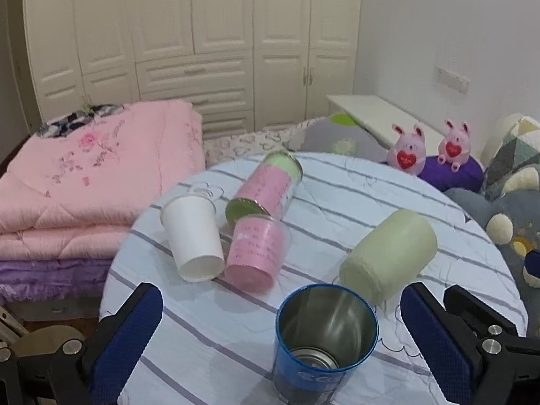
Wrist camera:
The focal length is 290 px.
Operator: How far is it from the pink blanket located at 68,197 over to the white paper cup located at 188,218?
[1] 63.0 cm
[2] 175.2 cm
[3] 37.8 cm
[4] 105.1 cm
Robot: [1] 63.0 cm
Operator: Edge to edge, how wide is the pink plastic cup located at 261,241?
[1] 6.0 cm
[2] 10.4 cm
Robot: [1] 6.0 cm
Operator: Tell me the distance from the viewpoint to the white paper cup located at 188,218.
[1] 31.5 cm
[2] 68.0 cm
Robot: [1] 31.5 cm
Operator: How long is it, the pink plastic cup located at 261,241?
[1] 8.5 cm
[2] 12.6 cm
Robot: [1] 8.5 cm
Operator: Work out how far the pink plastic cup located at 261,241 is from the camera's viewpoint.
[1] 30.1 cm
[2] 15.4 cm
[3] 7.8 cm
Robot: [1] 30.1 cm
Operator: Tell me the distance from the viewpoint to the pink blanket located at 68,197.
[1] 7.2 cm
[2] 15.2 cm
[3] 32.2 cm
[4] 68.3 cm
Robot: [4] 68.3 cm
